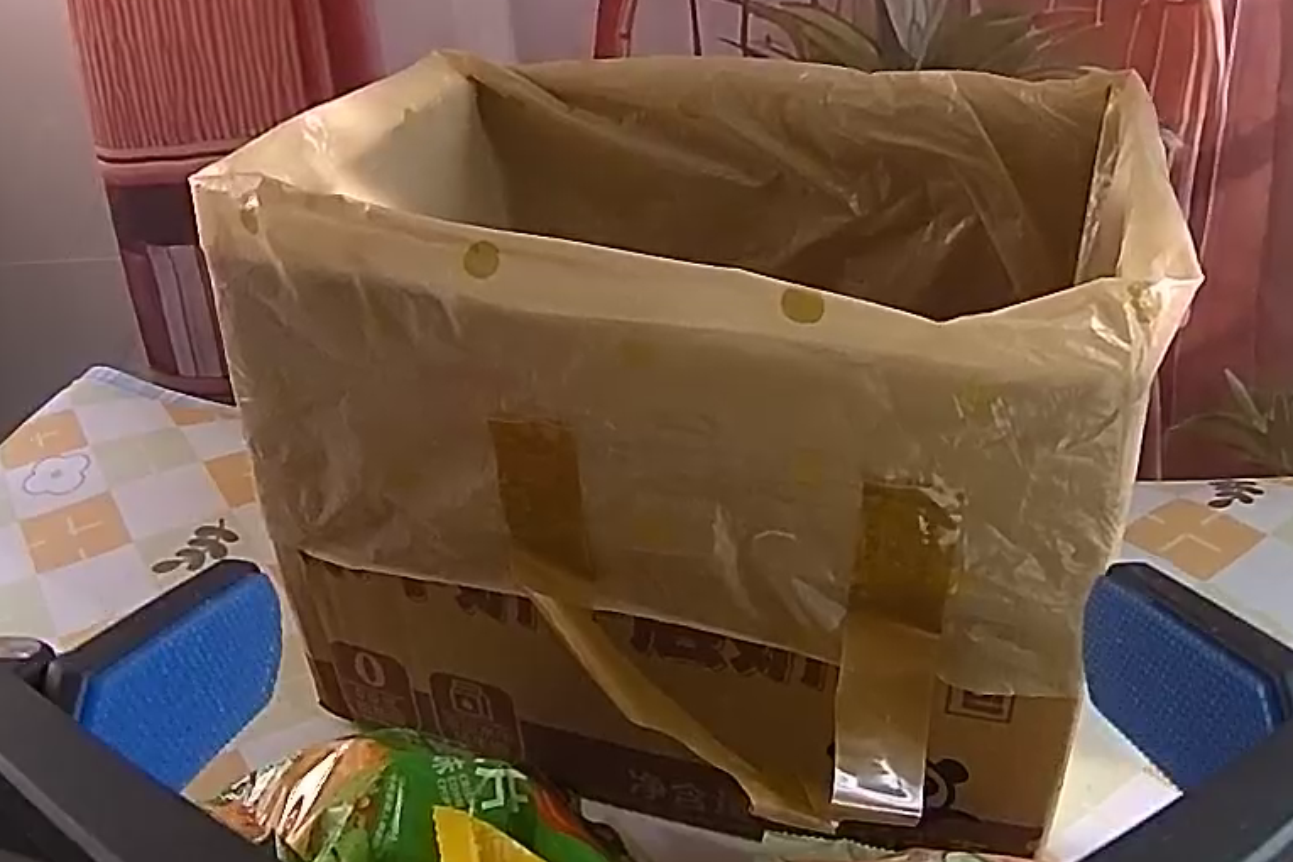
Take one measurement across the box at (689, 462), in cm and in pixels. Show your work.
Actual span ≈ 29.9 cm
Edges: (677, 822), (704, 58)
Span in pixels = √((704 - 677)² + (822 - 58)²) = 764 px
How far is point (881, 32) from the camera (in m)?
0.737
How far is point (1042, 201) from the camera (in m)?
0.480
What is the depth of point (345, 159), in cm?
45.4
